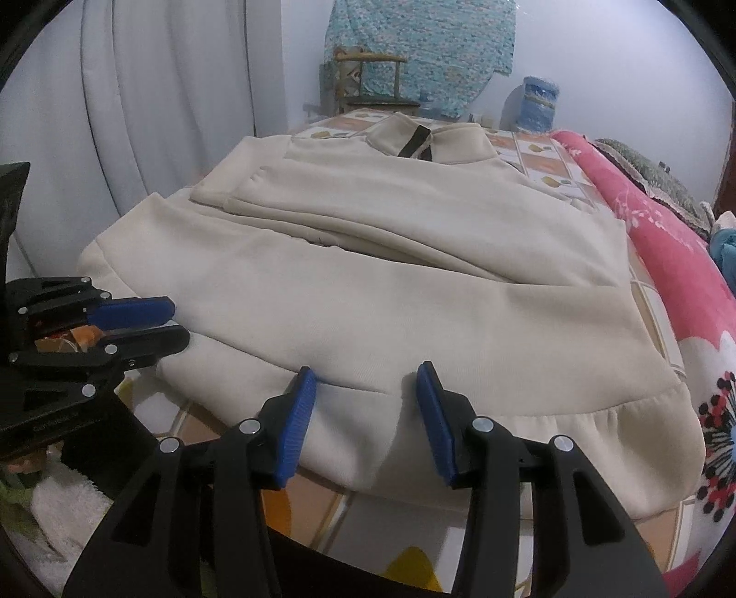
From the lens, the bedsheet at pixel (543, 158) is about 0.415m away.
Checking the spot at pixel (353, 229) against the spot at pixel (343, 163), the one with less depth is the spot at pixel (353, 229).
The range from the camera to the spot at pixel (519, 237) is 0.180m.
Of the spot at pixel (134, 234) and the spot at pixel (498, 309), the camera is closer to the spot at pixel (498, 309).
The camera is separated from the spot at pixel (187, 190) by 0.296m.
